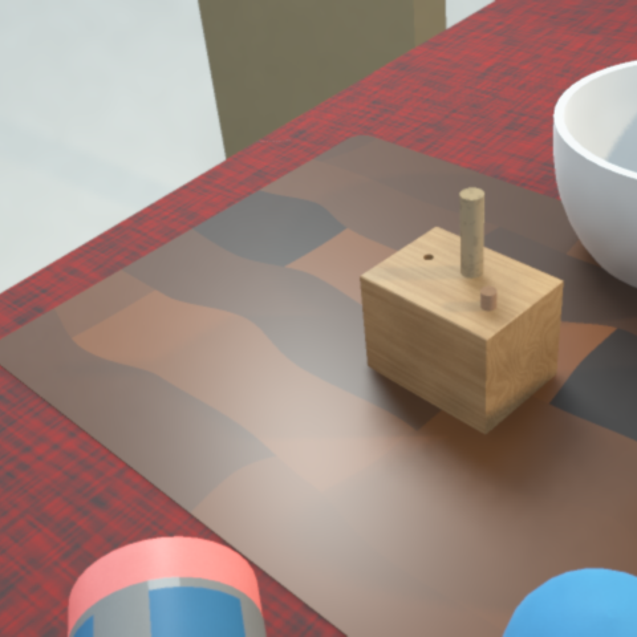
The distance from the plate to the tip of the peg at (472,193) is 3.7 centimetres.
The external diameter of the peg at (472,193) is 0.9 centimetres.
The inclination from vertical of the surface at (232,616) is 42 degrees.
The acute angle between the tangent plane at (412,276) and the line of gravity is 90 degrees.
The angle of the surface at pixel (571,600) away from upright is 67 degrees.
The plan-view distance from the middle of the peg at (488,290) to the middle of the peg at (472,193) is 2.4 centimetres.
